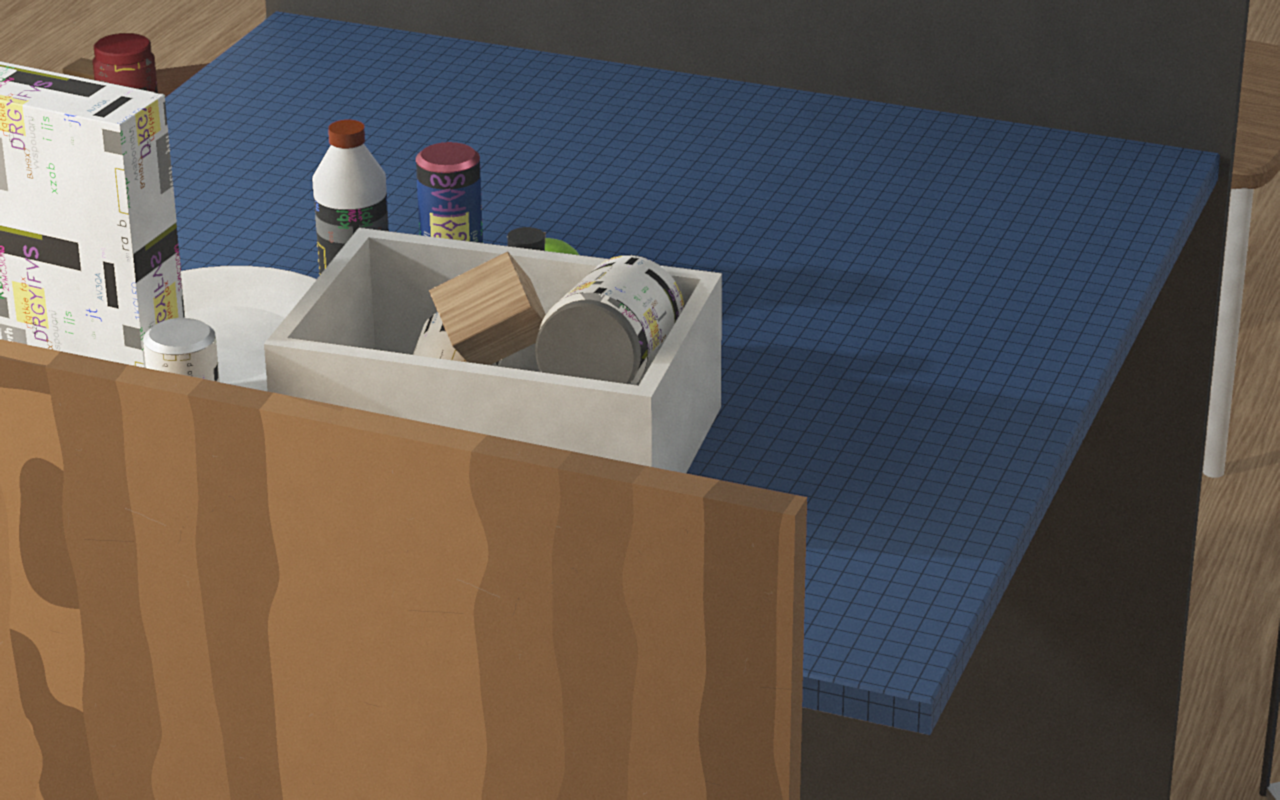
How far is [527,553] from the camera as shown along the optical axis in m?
1.680

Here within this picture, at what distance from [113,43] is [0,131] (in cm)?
133.3

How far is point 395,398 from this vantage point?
2.234 m

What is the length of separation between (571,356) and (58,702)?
1.700ft

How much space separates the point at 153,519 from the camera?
1.772m

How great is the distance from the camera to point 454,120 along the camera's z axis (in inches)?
113.28

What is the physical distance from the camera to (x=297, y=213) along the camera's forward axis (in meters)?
2.705

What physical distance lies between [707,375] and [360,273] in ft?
0.954

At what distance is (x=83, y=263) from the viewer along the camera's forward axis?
2.250 metres

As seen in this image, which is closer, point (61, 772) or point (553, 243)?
point (61, 772)

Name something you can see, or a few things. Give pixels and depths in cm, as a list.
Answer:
- jar (610, 322): 221.0 cm

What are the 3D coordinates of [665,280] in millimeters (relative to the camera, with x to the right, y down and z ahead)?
(20, -92, 2315)

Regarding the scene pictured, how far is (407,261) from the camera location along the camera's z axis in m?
2.397

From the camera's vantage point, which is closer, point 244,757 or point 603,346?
point 244,757

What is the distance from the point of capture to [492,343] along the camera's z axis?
226.7cm

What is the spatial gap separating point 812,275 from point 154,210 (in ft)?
2.039

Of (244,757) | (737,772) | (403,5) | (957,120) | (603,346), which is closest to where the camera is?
(737,772)

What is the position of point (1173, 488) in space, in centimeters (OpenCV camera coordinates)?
(52.9, 8.8, 298.8)
